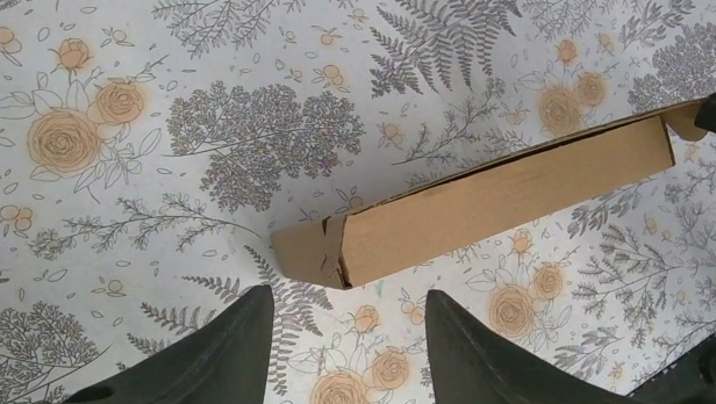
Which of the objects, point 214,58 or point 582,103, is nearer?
point 214,58

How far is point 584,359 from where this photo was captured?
0.389 metres

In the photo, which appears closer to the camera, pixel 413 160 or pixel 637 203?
pixel 413 160

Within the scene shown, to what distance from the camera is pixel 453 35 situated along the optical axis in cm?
40.1

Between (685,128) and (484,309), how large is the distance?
179 mm

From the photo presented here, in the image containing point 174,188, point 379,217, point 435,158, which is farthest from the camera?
point 435,158

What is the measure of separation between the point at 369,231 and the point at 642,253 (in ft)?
1.061

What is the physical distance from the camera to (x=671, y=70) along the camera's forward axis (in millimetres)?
467

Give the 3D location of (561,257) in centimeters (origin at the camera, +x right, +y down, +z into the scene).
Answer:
(16.4, 4.5, 39.8)

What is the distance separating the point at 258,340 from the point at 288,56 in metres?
0.262

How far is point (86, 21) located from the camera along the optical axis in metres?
0.320

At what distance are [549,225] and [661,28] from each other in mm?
234

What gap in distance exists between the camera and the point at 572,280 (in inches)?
15.65

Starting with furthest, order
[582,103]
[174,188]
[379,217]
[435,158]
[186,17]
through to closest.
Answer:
[582,103], [435,158], [186,17], [174,188], [379,217]

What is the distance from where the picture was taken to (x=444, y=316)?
0.128m

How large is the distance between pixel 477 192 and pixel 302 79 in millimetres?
180

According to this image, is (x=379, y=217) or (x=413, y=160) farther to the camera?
(x=413, y=160)

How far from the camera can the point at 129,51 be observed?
0.325m

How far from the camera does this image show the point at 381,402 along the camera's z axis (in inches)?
13.19

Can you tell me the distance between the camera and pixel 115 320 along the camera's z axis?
295 mm

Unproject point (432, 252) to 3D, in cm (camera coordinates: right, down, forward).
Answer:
(3.3, 2.2, 21.9)

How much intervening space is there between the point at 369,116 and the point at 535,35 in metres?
0.170

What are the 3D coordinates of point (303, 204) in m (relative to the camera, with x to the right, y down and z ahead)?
(-0.037, 0.002, 0.342)
